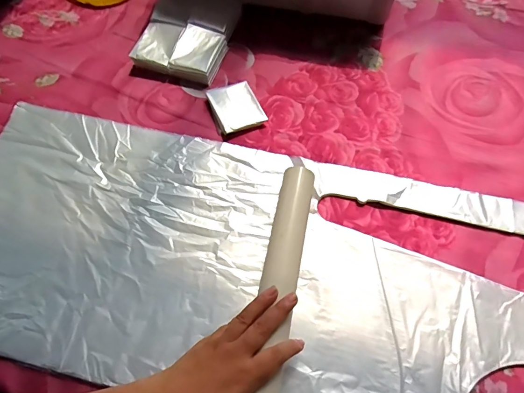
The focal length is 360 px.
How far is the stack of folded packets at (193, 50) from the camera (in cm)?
57.0
